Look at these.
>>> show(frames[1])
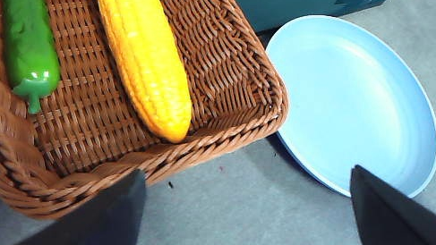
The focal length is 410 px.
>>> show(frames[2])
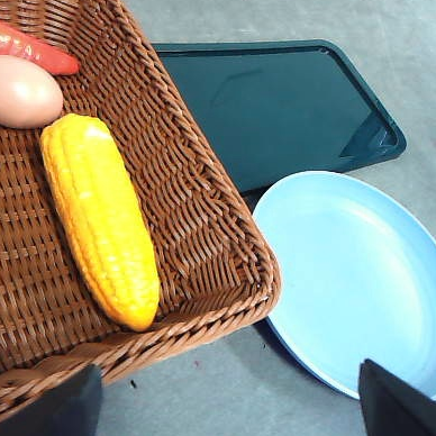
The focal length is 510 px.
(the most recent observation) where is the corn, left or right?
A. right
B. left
B
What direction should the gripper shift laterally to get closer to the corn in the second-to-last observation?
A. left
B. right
A
